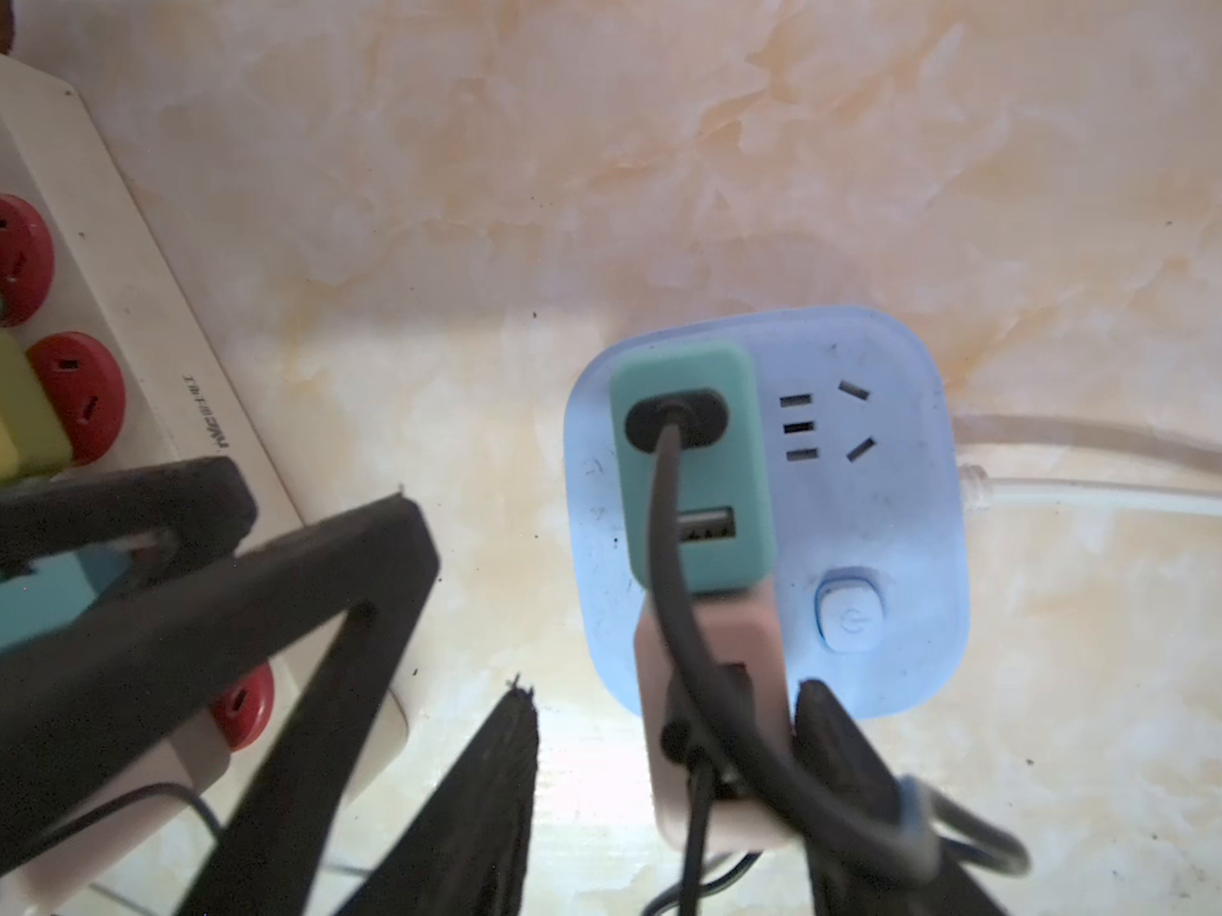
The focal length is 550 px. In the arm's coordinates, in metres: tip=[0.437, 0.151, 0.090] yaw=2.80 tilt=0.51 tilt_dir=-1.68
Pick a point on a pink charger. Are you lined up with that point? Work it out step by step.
Pink charger: at (751, 639)
Where the gripper would land: (667, 720)
Gap right in the picture ≈ 0.014 m
Gap up in the picture ≈ 0.015 m
Picture right, in the arm's axes = (cos(yaw), sin(yaw)) = (cos(2.80), sin(2.80)) = (-0.942, 0.335)
Picture up, in the arm's axes = (-sin(yaw), cos(yaw)) = (-0.335, -0.942)
Move = gap right × picture right + gap up × picture up = 0.014 × (-0.942, 0.335) + 0.015 × (-0.335, -0.942) = (-0.018, -0.009) m
Goal = tip + move = (0.437, 0.151) + (-0.018, -0.009) = (0.419, 0.142) m
Length of the move = √((-0.018)² + (-0.009)²) = 0.02012 m
Lined up (within 0.02 m)? 0.02012 ≥ 0.02, so no
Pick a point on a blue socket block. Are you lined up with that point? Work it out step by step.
Blue socket block: at (875, 487)
Where the gripper would land: (667, 720)
Gap right in the picture ≈ 0.045 m
Gap up in the picture ≈ 0.034 m
Picture right, in the arm's axes = (cos(yaw), sin(yaw)) = (cos(2.80), sin(2.80)) = (-0.942, 0.335)
Picture up, in the arm's axes = (-sin(yaw), cos(yaw)) = (-0.335, -0.942)
Move = gap right × picture right + gap up × picture up = 0.045 × (-0.942, 0.335) + 0.034 × (-0.335, -0.942) = (-0.054, -0.017) m
Goal = tip + move = (0.437, 0.151) + (-0.054, -0.017) = (0.383, 0.134) m
Length of the move = √((-0.054)² + (-0.017)²) = 0.057 m
Lined up (within 0.02 m)? 0.057 ≥ 0.02, so no
